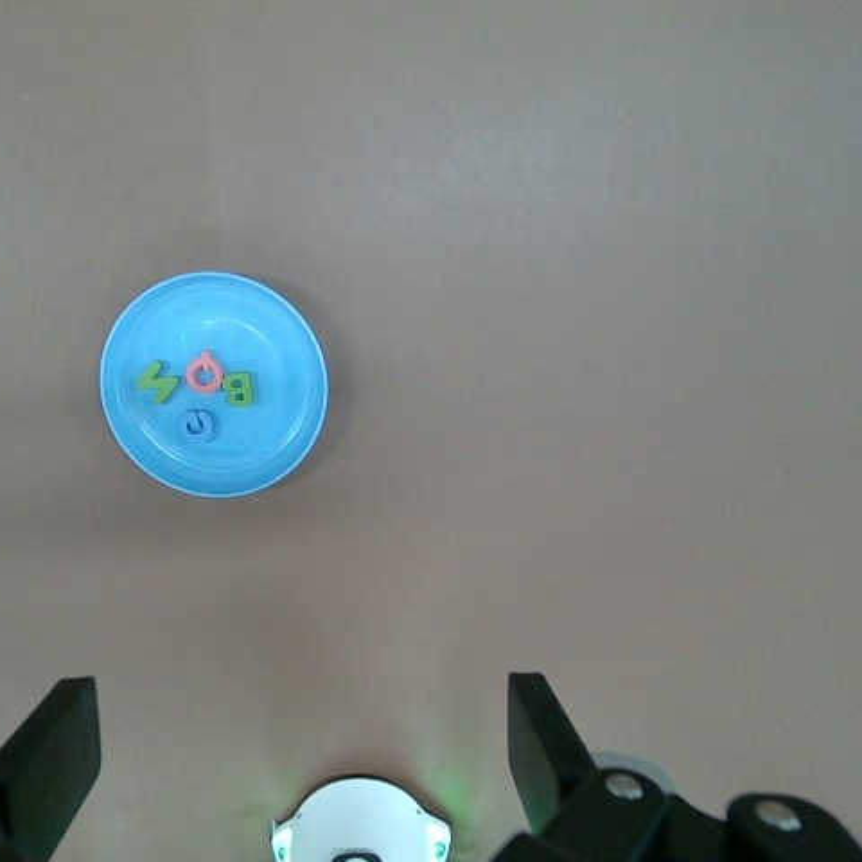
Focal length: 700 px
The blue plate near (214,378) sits 61.6 centimeters from the camera.
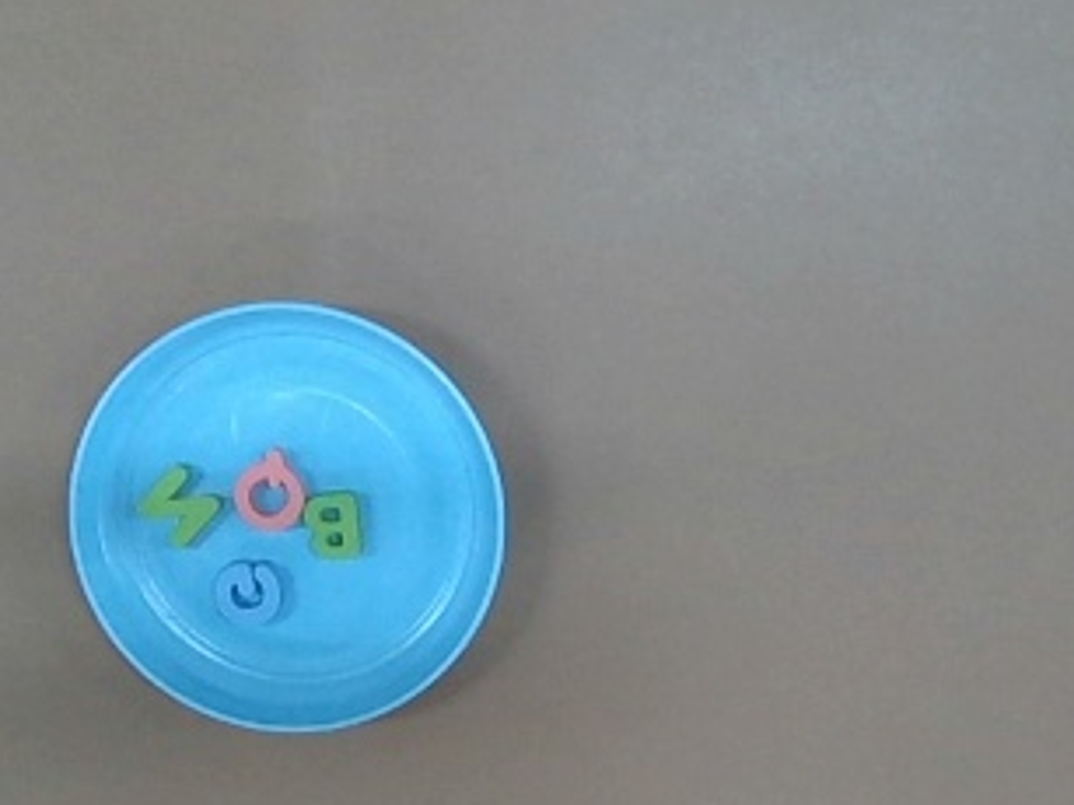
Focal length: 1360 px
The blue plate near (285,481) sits 62.6 centimeters from the camera.
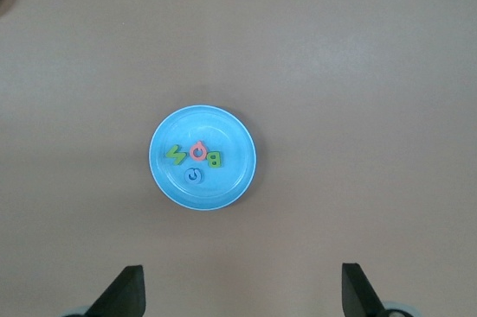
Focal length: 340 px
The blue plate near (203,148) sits 63.1 centimeters from the camera.
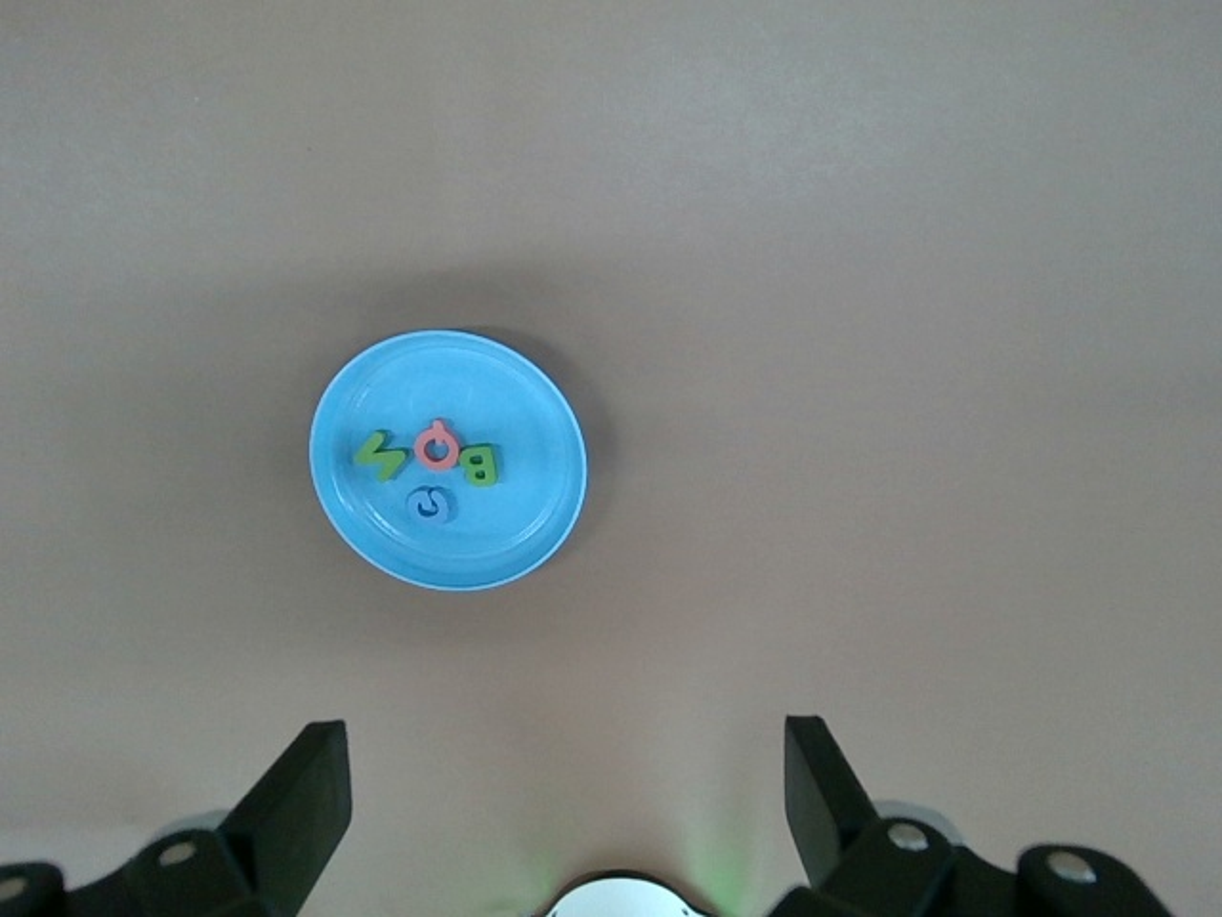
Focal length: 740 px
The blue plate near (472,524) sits 56.5 centimeters from the camera.
